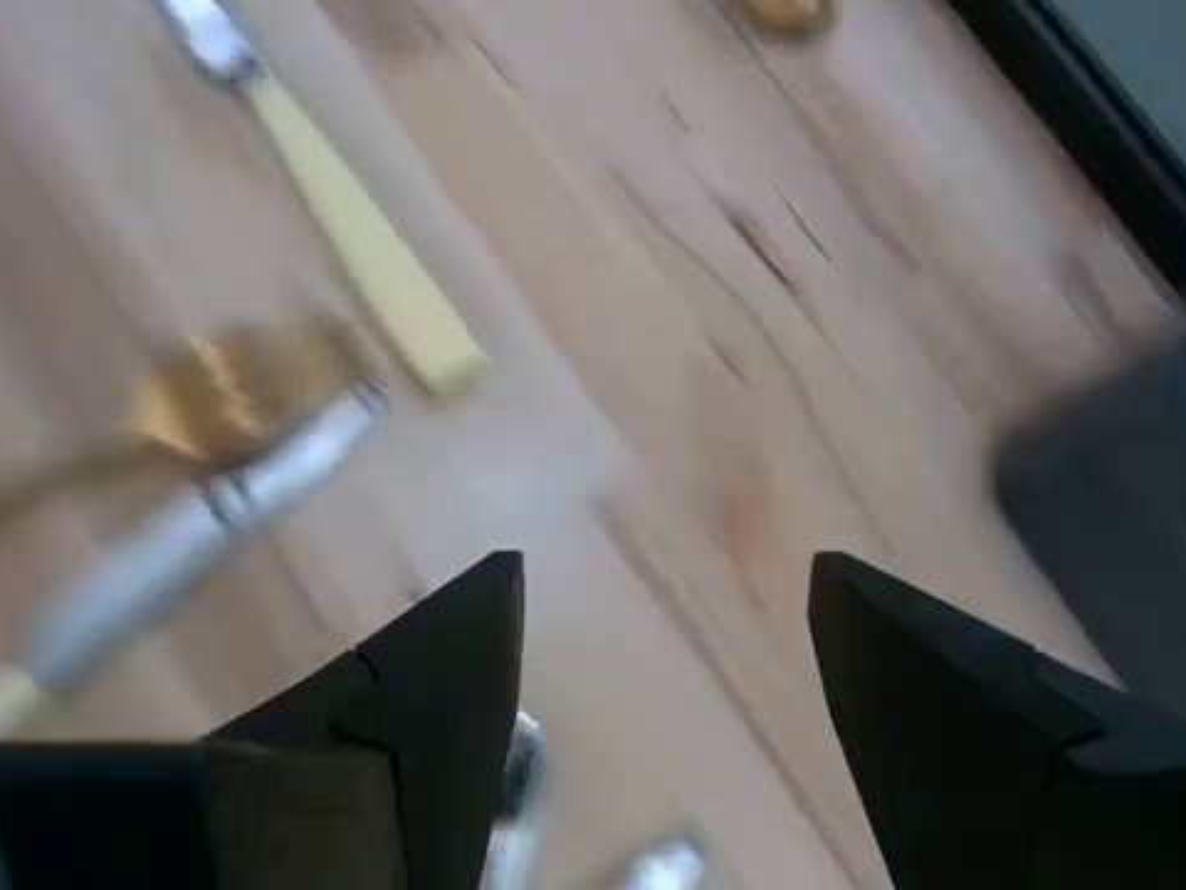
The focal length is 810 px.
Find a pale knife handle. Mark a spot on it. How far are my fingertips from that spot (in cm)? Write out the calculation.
Where the fingertips would meet: pixel (680, 585), depth ≈ 10.9 cm
Pale knife handle: pixel (428, 334), depth ≈ 23.5 cm
Ahead = object depth - fingertip depth = 23.5 - 10.9 = 12.6 cm
Right of the fingertips ≈ -6.1 cm
Down from the fingertips ≈ -5.2 cm
Total distance = √(ahead² + right² + down²) = √(12.6² + (-6.1)² + (-5.2)²) = 14.9 cm
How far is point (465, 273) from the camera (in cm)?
24.3
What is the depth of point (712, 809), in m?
0.216
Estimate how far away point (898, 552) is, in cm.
25.0
